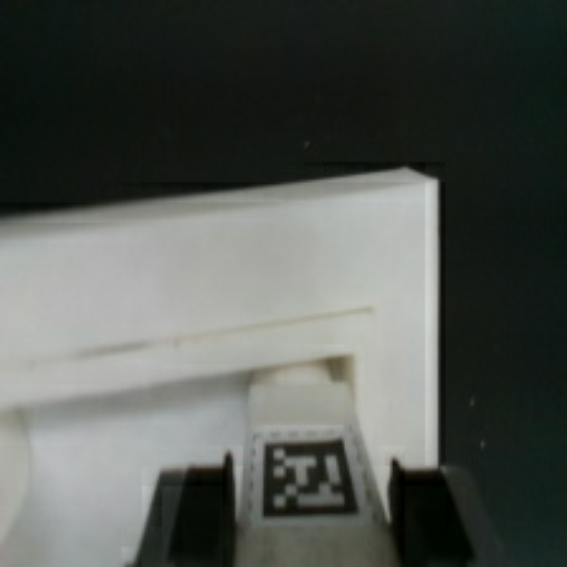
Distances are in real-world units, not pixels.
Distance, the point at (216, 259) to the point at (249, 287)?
approximately 1.1 centimeters
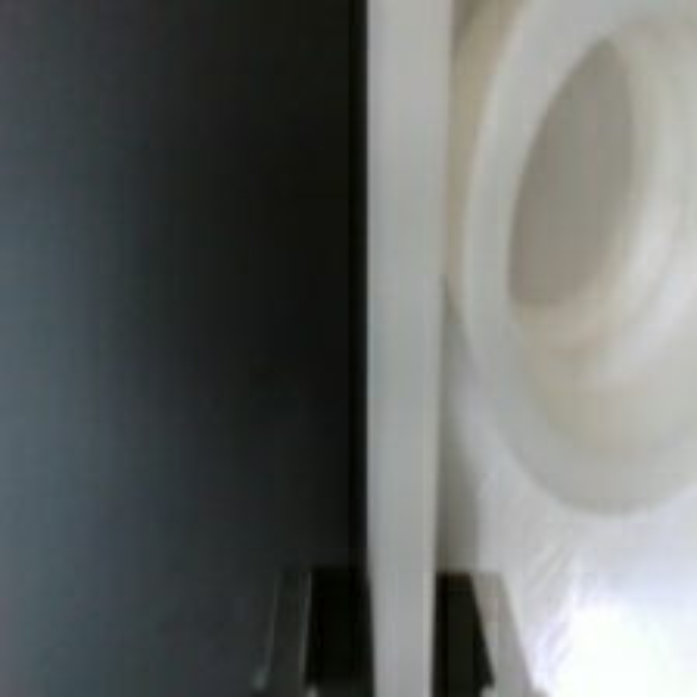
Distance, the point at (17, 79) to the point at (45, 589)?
approximately 6.1 centimeters
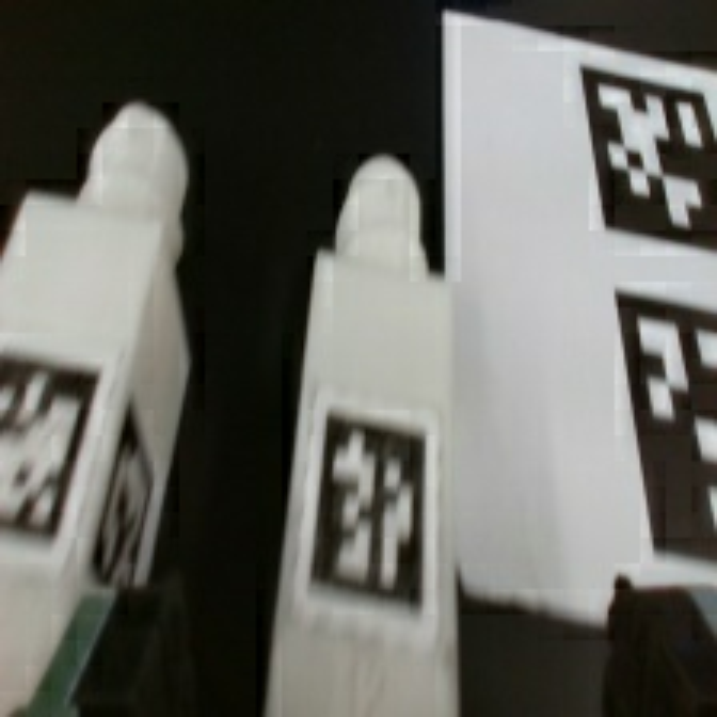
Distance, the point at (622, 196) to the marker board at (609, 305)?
approximately 3.1 centimeters
